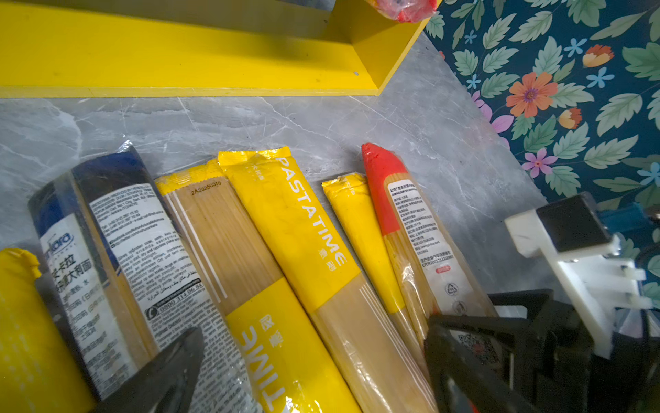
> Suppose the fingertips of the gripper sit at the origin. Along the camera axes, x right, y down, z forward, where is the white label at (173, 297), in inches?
(-3.7, 0.2, 2.3)
